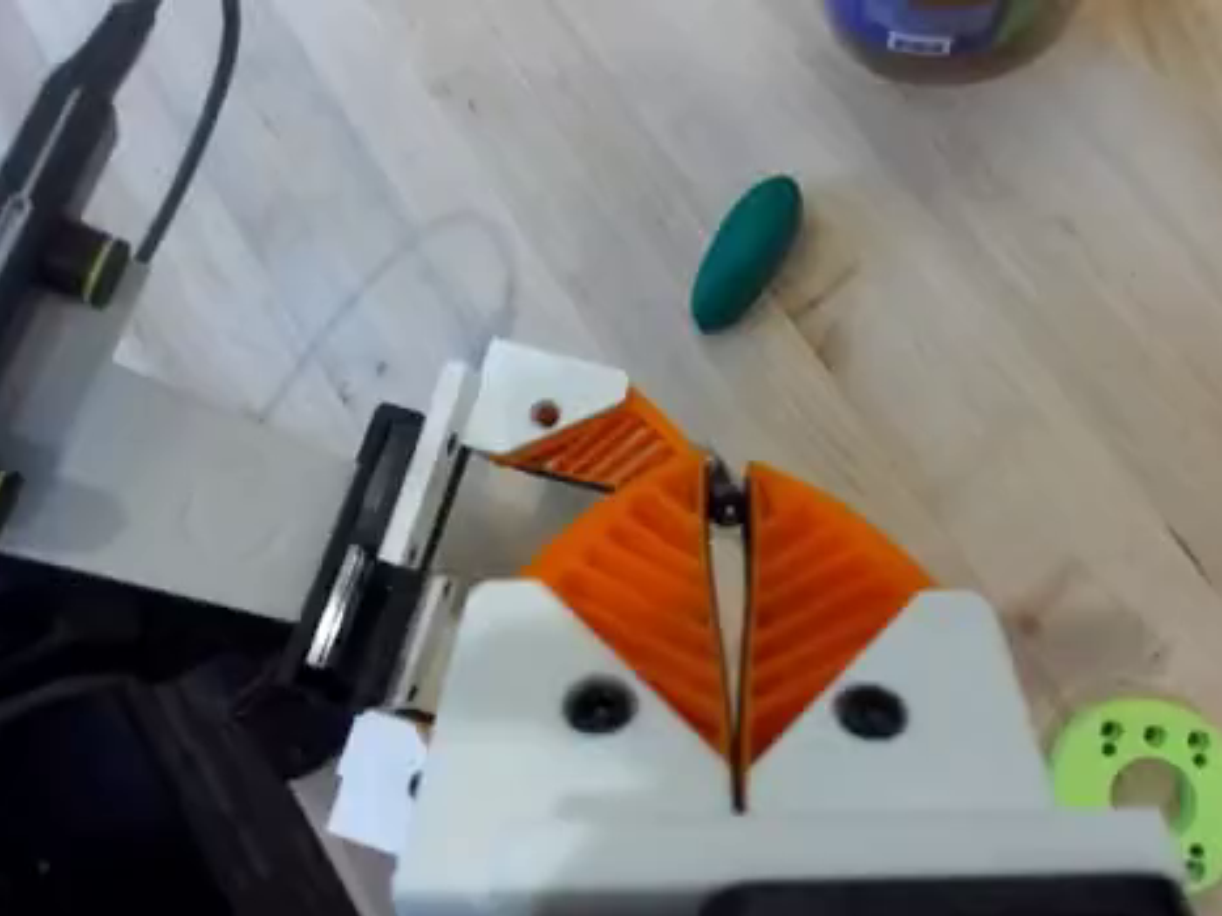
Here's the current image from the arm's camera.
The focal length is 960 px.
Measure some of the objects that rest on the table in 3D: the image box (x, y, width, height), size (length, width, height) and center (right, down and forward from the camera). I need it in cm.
- dark green oval object: [691, 175, 112, 160], [8.7, 3.5, 3.1], [7.2, -10.5, 50.3] cm

